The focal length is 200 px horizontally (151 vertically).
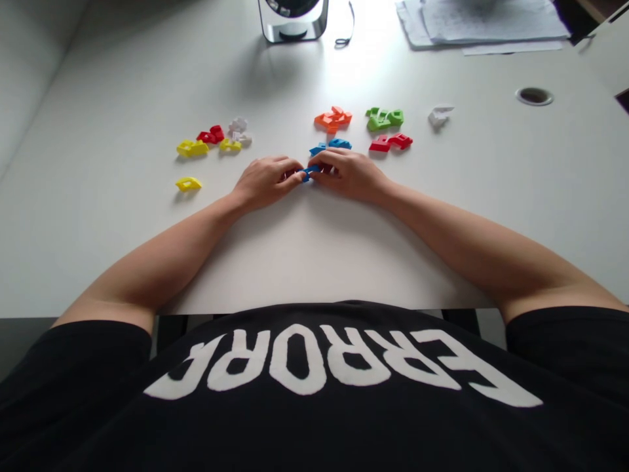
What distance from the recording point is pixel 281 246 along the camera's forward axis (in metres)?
0.309

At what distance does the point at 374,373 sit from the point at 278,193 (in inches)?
11.39

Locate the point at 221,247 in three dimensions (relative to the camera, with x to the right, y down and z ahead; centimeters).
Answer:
(-14.5, 2.4, 30.2)

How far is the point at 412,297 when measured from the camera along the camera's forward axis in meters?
0.307

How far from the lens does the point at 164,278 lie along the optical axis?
0.244m

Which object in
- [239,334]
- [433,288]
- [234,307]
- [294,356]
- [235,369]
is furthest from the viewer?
[433,288]

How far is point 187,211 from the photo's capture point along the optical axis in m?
0.334

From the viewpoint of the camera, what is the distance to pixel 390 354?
0.212 m

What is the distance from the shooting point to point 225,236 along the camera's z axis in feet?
1.013

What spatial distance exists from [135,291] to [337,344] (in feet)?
0.821

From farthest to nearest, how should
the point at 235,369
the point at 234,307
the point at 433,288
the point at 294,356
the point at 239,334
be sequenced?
the point at 433,288, the point at 234,307, the point at 239,334, the point at 294,356, the point at 235,369

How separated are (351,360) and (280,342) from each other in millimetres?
82

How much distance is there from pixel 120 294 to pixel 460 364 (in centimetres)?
37.2

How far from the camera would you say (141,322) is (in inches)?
8.62

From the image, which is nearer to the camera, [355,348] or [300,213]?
[355,348]

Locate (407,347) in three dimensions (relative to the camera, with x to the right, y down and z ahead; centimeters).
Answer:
(9.9, 15.9, 23.6)

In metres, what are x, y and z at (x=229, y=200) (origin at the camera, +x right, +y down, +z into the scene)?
(-0.124, -0.070, 0.284)

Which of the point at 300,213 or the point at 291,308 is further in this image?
the point at 300,213

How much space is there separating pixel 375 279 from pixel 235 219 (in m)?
0.240

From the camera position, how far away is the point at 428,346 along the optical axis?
9.52 inches

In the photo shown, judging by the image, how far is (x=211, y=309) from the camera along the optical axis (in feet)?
0.915

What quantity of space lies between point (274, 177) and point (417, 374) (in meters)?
0.323

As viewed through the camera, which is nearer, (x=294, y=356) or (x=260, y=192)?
(x=294, y=356)
